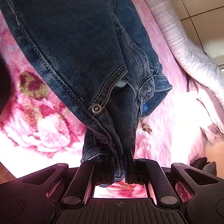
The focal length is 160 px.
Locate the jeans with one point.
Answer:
(67, 33)

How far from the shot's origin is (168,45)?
2.816ft

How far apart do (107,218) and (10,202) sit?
39 millimetres

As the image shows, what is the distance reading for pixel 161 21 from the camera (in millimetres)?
778

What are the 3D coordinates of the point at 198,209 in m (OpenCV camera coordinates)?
(0.031, 0.036, 0.047)

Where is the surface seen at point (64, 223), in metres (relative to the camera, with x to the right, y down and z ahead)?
(-0.016, 0.037, 0.044)

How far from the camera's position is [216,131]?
3.216 ft

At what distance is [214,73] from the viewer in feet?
3.087

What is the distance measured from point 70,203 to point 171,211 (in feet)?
0.125

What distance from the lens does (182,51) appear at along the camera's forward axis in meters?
0.863

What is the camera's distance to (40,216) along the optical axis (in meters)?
0.045

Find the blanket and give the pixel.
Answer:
(50, 127)

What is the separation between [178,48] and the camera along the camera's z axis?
852mm

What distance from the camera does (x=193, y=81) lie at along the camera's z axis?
99.2cm
